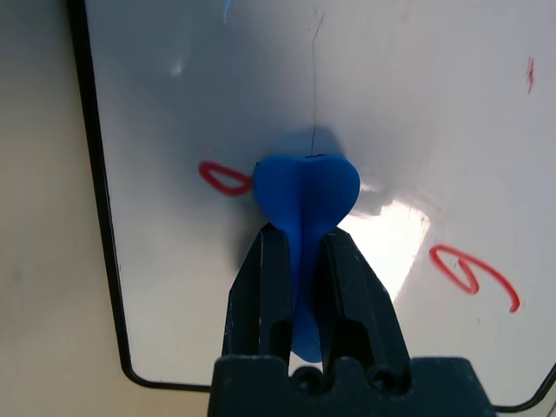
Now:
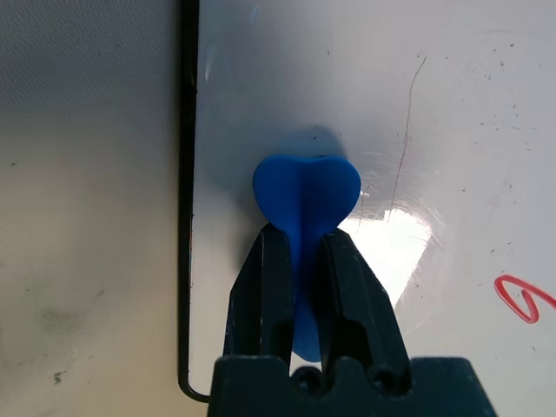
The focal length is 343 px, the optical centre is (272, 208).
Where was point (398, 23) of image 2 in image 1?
out of view
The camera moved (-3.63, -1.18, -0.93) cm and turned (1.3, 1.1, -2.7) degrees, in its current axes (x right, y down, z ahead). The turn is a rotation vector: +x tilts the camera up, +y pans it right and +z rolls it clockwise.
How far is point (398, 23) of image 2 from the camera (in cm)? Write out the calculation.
Same point in image 1: out of view, so can't triangulate
Depth ≈ 10.5 cm
